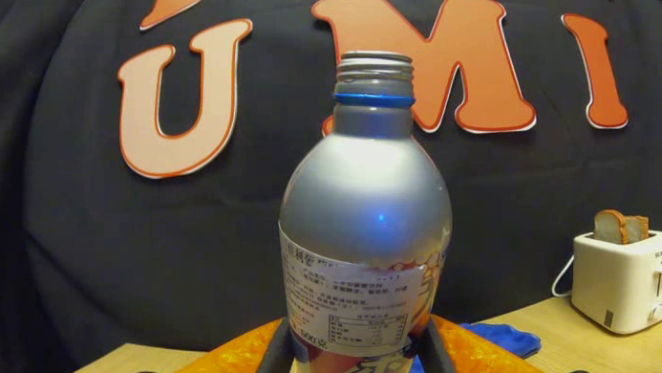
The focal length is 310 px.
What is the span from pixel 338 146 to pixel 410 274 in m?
0.05

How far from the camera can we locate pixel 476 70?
0.41 metres

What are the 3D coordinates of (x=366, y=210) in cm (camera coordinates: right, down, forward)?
(0.9, 0.7, 8.0)

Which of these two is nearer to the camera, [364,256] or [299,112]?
[364,256]

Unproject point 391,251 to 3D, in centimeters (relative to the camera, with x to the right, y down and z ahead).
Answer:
(1.6, 2.0, 8.1)

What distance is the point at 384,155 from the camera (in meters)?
0.09

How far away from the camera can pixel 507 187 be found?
0.42m

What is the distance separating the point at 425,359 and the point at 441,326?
0.02 meters

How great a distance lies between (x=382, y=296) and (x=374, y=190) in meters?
0.04

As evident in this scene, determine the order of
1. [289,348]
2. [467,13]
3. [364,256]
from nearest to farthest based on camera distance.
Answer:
[364,256] < [289,348] < [467,13]

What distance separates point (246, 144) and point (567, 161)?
54.3cm

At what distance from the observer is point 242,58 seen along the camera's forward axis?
44.1 cm

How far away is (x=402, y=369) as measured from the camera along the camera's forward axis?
0.11m

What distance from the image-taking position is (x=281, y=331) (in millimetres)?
119

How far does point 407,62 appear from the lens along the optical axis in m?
0.09

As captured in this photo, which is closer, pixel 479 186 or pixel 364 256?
pixel 364 256

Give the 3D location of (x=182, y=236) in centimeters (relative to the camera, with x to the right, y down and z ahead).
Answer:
(-22.8, 8.6, 42.4)

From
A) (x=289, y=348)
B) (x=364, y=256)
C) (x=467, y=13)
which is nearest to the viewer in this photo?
(x=364, y=256)

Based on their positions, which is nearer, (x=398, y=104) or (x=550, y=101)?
(x=398, y=104)

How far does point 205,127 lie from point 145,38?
27.5 centimetres

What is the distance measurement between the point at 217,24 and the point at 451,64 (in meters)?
0.41

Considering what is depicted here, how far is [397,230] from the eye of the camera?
0.263 ft

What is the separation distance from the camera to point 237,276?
42.2 cm
